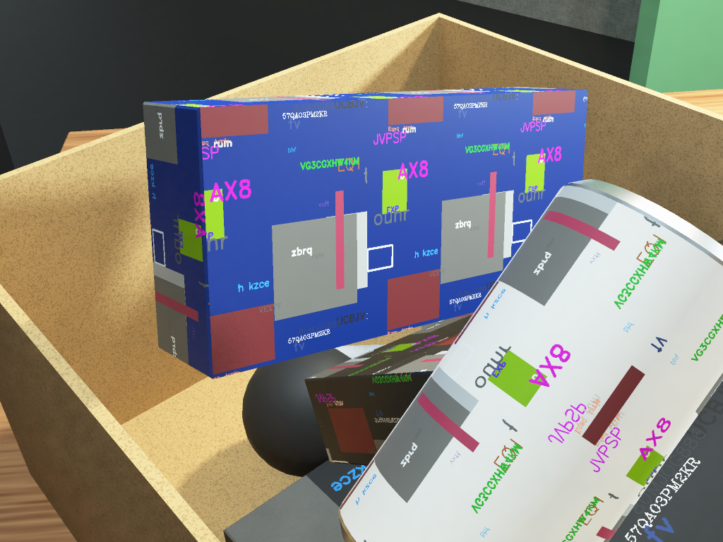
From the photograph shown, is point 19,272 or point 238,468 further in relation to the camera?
point 238,468

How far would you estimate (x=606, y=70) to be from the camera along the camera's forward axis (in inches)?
110.95

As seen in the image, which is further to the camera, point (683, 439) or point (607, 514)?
point (683, 439)

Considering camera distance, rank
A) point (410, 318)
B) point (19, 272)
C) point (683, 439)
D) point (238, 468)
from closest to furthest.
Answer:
point (683, 439) → point (410, 318) → point (19, 272) → point (238, 468)

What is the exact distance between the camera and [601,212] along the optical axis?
225 mm

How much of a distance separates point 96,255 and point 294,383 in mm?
116

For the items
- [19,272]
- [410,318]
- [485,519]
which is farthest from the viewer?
[19,272]

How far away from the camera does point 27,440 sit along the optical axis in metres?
0.409

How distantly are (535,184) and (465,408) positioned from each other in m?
0.154

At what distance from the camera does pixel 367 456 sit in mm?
335

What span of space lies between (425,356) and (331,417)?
0.051m

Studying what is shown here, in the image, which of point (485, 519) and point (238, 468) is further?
point (238, 468)

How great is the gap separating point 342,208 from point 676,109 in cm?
19.8

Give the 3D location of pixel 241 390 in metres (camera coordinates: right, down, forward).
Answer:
(-0.070, 0.069, 0.502)

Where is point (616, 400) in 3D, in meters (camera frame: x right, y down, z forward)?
(0.063, 0.032, 0.215)

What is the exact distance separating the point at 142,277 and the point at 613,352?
0.958 feet

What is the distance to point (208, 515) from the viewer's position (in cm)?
43.3

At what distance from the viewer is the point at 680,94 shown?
785mm

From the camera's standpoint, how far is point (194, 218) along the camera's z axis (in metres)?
0.268

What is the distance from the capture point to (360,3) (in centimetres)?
339.6

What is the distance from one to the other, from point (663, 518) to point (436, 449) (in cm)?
9.1

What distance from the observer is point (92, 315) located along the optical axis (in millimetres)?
438

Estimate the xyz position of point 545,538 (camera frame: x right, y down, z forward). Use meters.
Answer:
(0.046, 0.067, 0.217)
